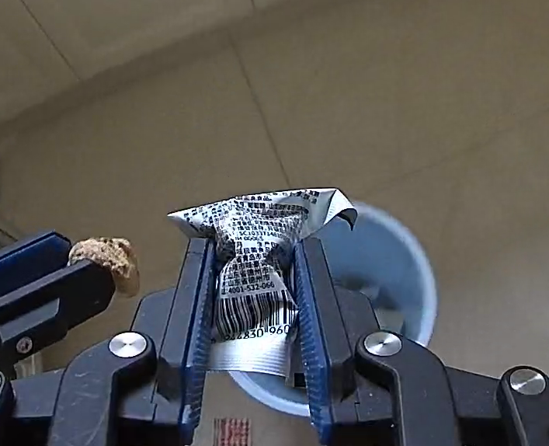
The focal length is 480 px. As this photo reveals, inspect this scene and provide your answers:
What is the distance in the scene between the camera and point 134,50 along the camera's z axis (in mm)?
999

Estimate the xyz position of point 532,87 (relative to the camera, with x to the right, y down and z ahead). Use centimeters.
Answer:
(54.9, -26.0, 87.9)

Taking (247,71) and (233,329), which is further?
(247,71)

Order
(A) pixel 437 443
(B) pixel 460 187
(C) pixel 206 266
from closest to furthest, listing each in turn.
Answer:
1. (A) pixel 437 443
2. (C) pixel 206 266
3. (B) pixel 460 187

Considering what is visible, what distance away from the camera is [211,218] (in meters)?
0.13

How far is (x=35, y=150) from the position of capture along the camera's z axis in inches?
41.12

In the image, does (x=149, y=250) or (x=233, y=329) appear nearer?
(x=233, y=329)

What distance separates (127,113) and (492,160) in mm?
794

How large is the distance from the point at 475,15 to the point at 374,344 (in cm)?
113.0

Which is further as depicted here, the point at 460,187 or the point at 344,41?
the point at 344,41

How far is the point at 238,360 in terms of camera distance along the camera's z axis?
0.12 metres

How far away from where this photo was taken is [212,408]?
30.20 inches

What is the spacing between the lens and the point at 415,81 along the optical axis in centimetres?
94.6

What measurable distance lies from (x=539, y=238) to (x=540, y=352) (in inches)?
7.94

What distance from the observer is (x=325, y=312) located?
95mm

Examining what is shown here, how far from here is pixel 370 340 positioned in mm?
85

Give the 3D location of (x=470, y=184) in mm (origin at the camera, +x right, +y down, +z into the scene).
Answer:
(360, -60, 833)

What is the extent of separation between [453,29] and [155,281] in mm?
841

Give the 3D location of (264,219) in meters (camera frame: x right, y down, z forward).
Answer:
(-0.003, -0.001, 0.131)

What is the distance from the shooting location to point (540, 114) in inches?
33.48

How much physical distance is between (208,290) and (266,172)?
0.83 metres

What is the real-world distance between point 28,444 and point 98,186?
973 millimetres

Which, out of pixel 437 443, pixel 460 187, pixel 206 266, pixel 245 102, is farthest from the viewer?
pixel 245 102
